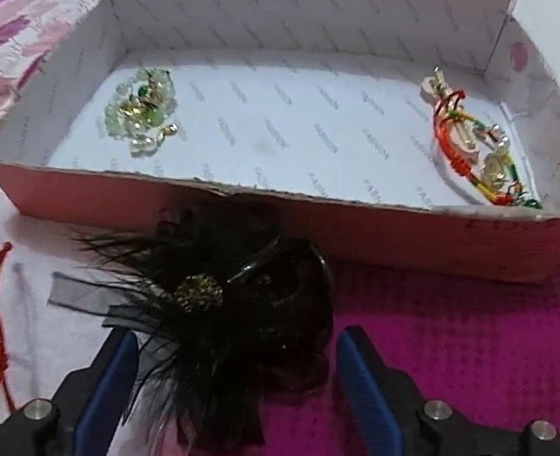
(1) Estimate how far from the lens the spot at pixel column 200, row 338 is. I need it in metres. Digits only.
Solution: 0.11
(2) distance camera the spot at pixel column 468, row 123
I need it in metres. Digits only.
Solution: 0.20
(3) Would the spot at pixel column 53, row 0 be more than 0.2 m from the camera in this shot? Return a boolean.
Solution: true
(4) What depth would a depth sensor at the camera report for the spot at pixel column 467, row 356? I need it in metres. Digits only.
Solution: 0.13
(5) Where along the depth axis is the spot at pixel column 46, row 79, counting from the camera? I need it in metres. Digits only.
Solution: 0.18
(6) What's the range from the camera to the spot at pixel column 499, row 338? I need it in metres. Digits only.
Solution: 0.14
(7) What is the direct line distance between the spot at pixel column 467, row 356 and the spot at pixel column 468, row 123? I need it in metres. Digits only.
Solution: 0.13
(8) How much distance lies between the spot at pixel column 499, row 338 and the spot at pixel column 267, row 418, point to point? I need it in metres. Digits only.
Solution: 0.10
